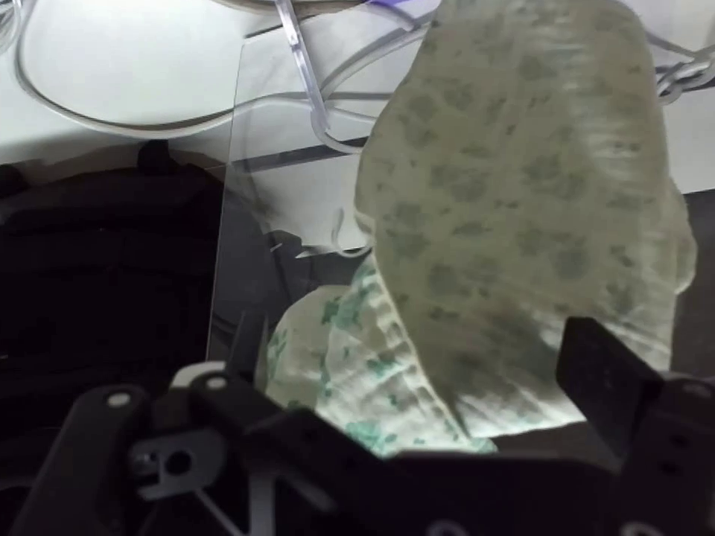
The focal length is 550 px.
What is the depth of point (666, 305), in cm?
17.4
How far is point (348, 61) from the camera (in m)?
0.513
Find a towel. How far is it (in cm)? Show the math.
Pixel: (520, 187)
Endpoints: (360, 160), (675, 313)
Size in the image = √((675 - 360)² + (313 - 160)²) = 350 px
Actual size ≈ 12.5 cm
Depth = focal length × actual size / size in the image = 550 × 12.5 / 350 = 19.6 cm
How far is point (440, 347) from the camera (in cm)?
18.4
